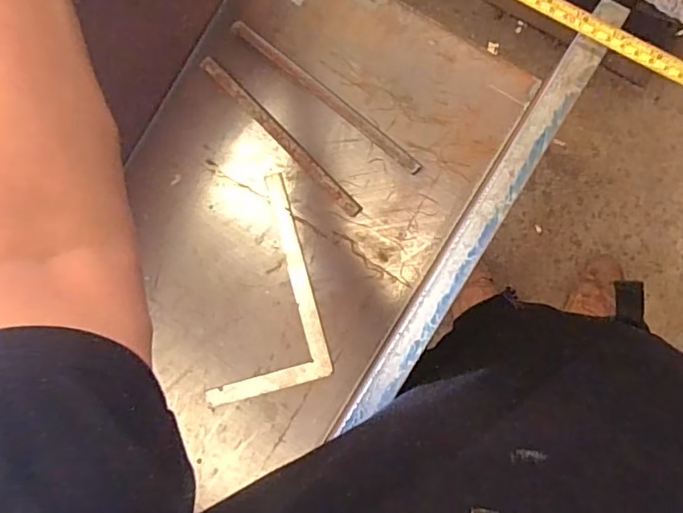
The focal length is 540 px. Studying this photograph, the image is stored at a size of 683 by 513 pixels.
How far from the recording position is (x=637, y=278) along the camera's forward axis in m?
1.30

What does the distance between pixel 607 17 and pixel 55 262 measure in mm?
355

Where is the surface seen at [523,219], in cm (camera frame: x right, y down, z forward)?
(46.6, -9.6, 133.6)

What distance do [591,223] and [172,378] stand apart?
3.524 feet

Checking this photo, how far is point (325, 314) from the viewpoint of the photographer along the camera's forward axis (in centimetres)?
61.5

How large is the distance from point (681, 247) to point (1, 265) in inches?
55.26

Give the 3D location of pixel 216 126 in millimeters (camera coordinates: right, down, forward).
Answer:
(-139, -149, 628)

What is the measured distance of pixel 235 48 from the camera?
0.61 metres

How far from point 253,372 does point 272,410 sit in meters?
0.05

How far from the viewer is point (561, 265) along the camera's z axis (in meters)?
1.33

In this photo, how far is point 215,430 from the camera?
64.8 cm

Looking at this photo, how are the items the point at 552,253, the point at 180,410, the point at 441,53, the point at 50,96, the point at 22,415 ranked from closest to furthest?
the point at 22,415, the point at 50,96, the point at 441,53, the point at 180,410, the point at 552,253

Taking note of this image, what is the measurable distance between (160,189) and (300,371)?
259 millimetres

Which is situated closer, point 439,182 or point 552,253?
point 439,182

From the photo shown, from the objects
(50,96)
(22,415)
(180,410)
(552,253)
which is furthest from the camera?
(552,253)

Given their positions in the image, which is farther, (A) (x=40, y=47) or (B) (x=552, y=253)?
(B) (x=552, y=253)

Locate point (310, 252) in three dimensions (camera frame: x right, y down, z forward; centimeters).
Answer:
(-3.1, -0.7, 61.5)

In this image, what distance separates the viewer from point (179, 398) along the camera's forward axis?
2.138ft

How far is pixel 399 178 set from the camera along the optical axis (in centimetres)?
59.0

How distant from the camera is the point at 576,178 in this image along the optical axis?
1313 mm

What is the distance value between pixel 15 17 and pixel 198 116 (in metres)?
0.31

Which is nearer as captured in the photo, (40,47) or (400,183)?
(40,47)

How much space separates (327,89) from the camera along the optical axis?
596 millimetres
